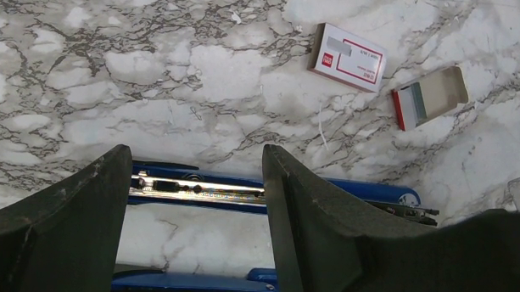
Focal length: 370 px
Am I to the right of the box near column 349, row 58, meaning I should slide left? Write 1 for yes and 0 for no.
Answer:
0
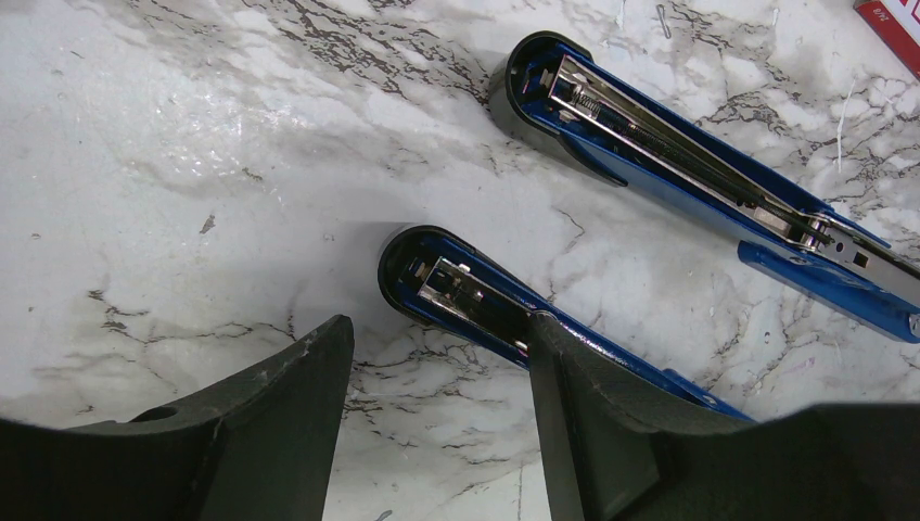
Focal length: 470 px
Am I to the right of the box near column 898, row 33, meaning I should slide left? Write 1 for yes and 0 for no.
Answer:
0
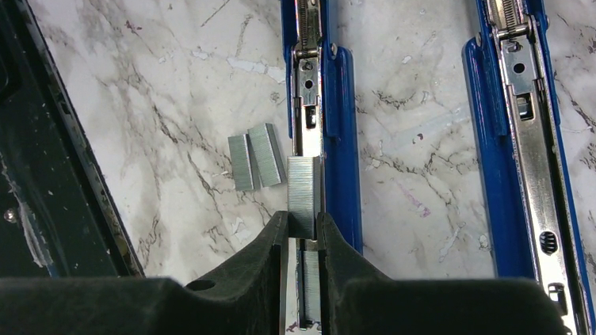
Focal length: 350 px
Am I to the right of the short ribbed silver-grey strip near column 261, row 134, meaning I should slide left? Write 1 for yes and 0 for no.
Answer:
1
